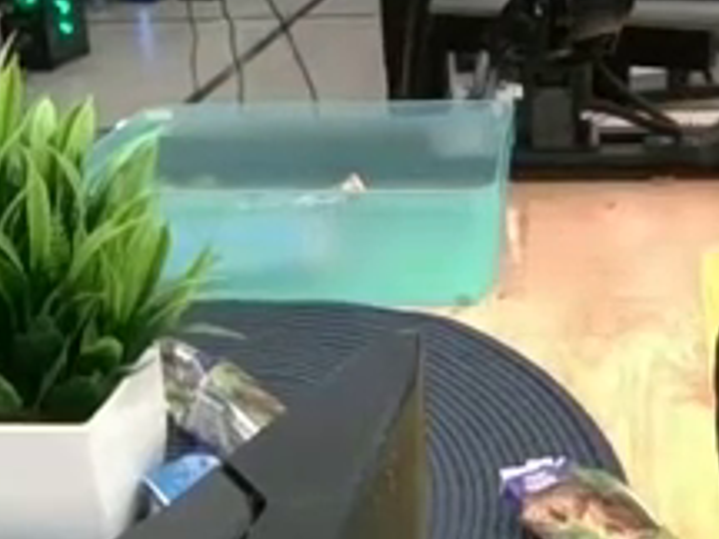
distant one of the point at (707, 390), the point at (364, 397): the point at (707, 390)
sensor-to-point at (287, 387) distance: 20in
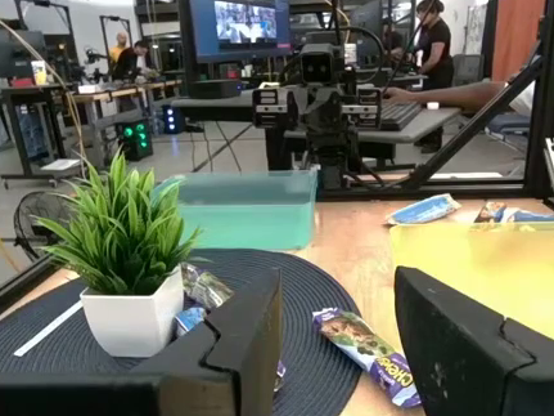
distant one of the point at (180, 218), the point at (330, 271): the point at (330, 271)
sensor-to-point at (229, 345) distance: 3in
